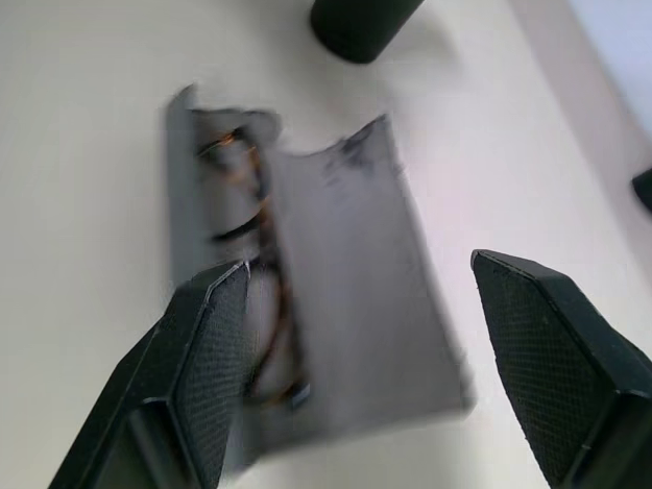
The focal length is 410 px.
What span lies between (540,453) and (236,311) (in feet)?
0.211

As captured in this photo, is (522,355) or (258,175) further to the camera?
(258,175)

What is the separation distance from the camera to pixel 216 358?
2.89 inches

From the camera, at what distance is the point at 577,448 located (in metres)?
0.063

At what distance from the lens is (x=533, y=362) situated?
74 mm

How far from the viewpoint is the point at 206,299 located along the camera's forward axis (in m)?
0.073

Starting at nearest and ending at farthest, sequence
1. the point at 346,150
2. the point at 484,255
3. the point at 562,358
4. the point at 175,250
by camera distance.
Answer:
the point at 562,358 → the point at 484,255 → the point at 175,250 → the point at 346,150

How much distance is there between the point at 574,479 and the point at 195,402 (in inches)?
2.41

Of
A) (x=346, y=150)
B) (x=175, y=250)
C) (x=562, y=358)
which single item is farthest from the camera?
(x=346, y=150)

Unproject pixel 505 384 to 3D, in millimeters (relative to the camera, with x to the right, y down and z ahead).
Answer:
(38, 30, 87)

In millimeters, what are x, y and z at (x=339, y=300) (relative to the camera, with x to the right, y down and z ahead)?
(7, 28, 205)

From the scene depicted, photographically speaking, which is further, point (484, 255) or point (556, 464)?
point (484, 255)

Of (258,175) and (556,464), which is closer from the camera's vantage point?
(556,464)

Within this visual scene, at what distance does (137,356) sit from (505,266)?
72 mm

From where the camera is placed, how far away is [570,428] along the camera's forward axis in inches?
2.54

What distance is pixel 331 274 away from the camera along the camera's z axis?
210 mm

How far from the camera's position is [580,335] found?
6.4 cm

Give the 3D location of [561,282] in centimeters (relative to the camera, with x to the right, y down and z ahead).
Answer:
(4.3, 0.7, 7.5)

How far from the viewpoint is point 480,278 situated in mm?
101

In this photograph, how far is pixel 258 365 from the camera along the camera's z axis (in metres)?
0.169

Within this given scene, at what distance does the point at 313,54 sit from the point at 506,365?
26.0cm

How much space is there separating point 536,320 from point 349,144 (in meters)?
0.202
